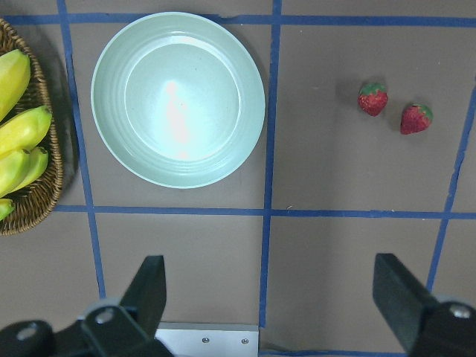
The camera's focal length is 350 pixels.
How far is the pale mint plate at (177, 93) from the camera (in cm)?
39.7
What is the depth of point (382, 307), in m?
0.134
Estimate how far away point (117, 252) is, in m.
0.495
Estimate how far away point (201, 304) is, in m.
0.524
